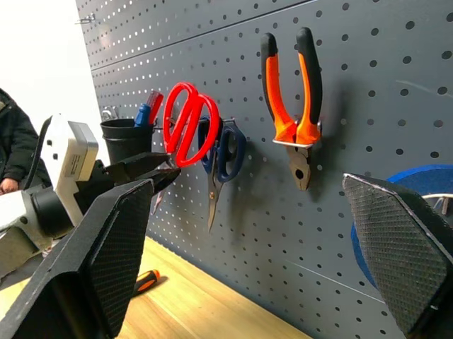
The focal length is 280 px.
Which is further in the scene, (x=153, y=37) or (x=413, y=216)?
(x=153, y=37)

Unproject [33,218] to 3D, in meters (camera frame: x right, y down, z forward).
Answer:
(-0.165, 0.043, 0.242)

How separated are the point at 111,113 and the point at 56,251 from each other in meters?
0.653

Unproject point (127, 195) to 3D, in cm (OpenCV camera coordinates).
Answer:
(-2.7, 0.8, 8.0)

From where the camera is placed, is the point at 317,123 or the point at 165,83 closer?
the point at 317,123

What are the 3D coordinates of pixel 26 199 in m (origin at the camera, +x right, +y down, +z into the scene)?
(-0.176, 0.027, 0.250)

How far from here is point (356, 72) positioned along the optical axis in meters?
0.243

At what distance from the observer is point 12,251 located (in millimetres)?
235

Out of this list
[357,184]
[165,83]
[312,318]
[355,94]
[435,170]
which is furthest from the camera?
[165,83]

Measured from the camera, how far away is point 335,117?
10.54 inches

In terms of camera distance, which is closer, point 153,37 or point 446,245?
point 446,245

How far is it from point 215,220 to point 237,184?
0.102m

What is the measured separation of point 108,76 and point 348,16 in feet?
1.737

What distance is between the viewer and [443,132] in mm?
214

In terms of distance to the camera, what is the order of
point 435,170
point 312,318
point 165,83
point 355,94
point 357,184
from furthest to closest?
point 165,83, point 312,318, point 355,94, point 435,170, point 357,184

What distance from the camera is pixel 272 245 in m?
0.392

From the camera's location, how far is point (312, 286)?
36.1 cm

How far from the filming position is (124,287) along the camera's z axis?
7.4cm

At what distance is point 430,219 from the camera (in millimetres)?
69

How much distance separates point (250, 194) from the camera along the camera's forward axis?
391 mm

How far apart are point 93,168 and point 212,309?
0.976 feet

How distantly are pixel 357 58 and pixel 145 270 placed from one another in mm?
508

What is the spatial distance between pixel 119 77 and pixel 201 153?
1.191 feet
